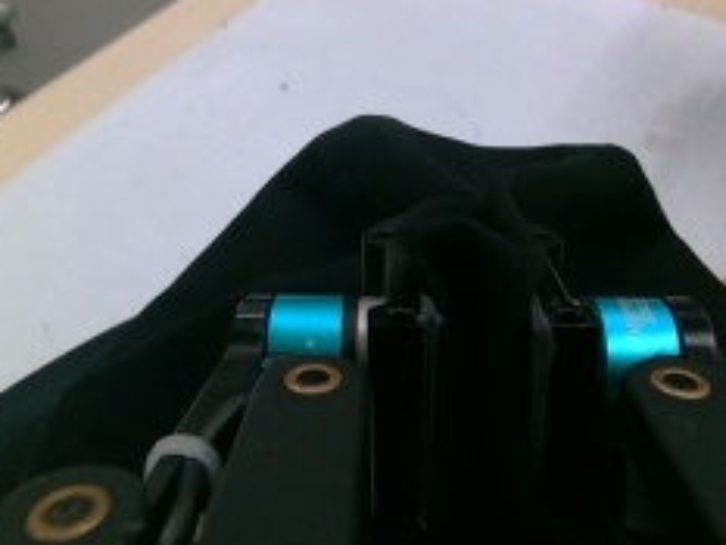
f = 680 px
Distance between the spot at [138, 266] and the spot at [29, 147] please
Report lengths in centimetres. I'd say 13.1 cm.
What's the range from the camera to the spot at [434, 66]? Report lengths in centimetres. 43.0 cm from the camera.
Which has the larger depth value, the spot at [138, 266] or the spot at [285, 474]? The spot at [138, 266] is deeper.
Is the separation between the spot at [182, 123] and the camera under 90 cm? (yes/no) Yes
